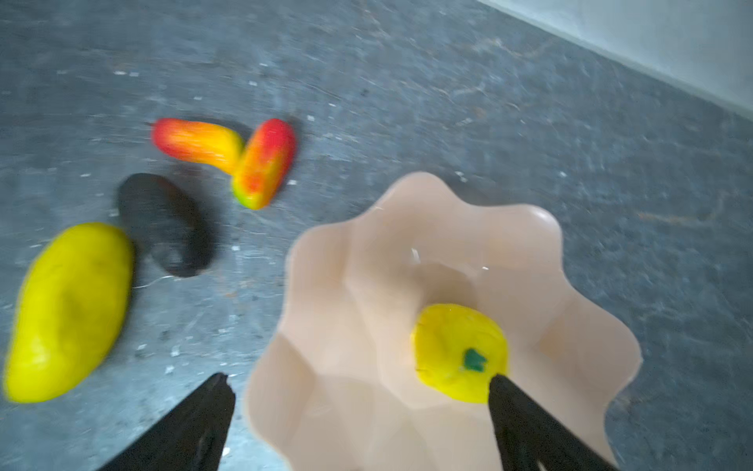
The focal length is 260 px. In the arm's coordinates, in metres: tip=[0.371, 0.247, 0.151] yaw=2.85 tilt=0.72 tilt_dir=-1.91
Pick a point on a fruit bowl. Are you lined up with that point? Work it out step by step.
Fruit bowl: pixel (338, 403)
Where the gripper would land if lowered vertically: (353, 340)
Error right in the image: about -0.011 m
Error up in the image: about -0.041 m
Image right, in the arm's axes = (cos(yaw), sin(yaw)) = (cos(2.85), sin(2.85)) = (-0.958, 0.287)
Image up, in the arm's axes = (-sin(yaw), cos(yaw)) = (-0.287, -0.958)
Move = error right * image right + error up * image up = -0.011 * (-0.958, 0.287) + (-0.041) * (-0.287, -0.958) = (0.022, 0.036) m
Goal = tip + move = (0.371, 0.247) + (0.022, 0.036) = (0.393, 0.283) m
Length of the move = sqrt(0.022^2 + 0.036^2) = 0.042 m
Lined up (within 0.02 m)? 0.042 >= 0.02, so no
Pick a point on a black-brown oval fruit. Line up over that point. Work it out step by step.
Black-brown oval fruit: pixel (160, 216)
Where the gripper would land if lowered vertically: (353, 340)
Error right in the image: about -0.151 m
Error up in the image: about 0.089 m
Image right, in the arm's axes = (cos(yaw), sin(yaw)) = (cos(2.85), sin(2.85)) = (-0.958, 0.287)
Image up, in the arm's axes = (-sin(yaw), cos(yaw)) = (-0.287, -0.958)
Move = error right * image right + error up * image up = -0.151 * (-0.958, 0.287) + 0.089 * (-0.287, -0.958) = (0.119, -0.129) m
Goal = tip + move = (0.371, 0.247) + (0.119, -0.129) = (0.490, 0.118) m
Length of the move = sqrt(0.119^2 + (-0.129)^2) = 0.176 m
Already lined up (within 0.02 m)? 0.176 >= 0.02, so no
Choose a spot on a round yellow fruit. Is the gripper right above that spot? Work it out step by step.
Round yellow fruit: pixel (77, 283)
Where the gripper would land if lowered vertically: (353, 340)
Error right in the image: about -0.204 m
Error up in the image: about 0.042 m
Image right, in the arm's axes = (cos(yaw), sin(yaw)) = (cos(2.85), sin(2.85)) = (-0.958, 0.287)
Image up, in the arm's axes = (-sin(yaw), cos(yaw)) = (-0.287, -0.958)
Move = error right * image right + error up * image up = -0.204 * (-0.958, 0.287) + 0.042 * (-0.287, -0.958) = (0.183, -0.099) m
Goal = tip + move = (0.371, 0.247) + (0.183, -0.099) = (0.554, 0.148) m
Length of the move = sqrt(0.183^2 + (-0.099)^2) = 0.208 m
Lined up (within 0.02 m)? 0.208 >= 0.02, so no
